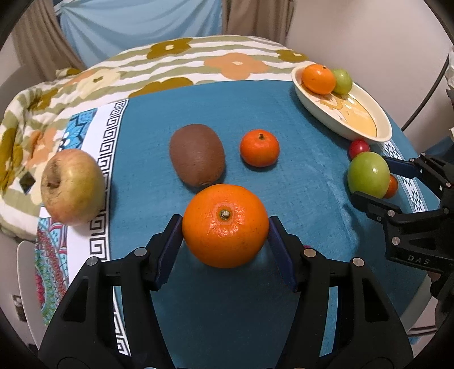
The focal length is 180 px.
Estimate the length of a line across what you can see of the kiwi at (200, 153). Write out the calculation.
Real size: about 4.7 cm
Opposite edges: (172, 163), (222, 146)
Size in pixels = sqrt((222 - 172)^2 + (163 - 146)^2) = 53 px
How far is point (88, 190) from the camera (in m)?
0.108
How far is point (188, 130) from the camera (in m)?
0.151
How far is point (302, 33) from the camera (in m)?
0.862
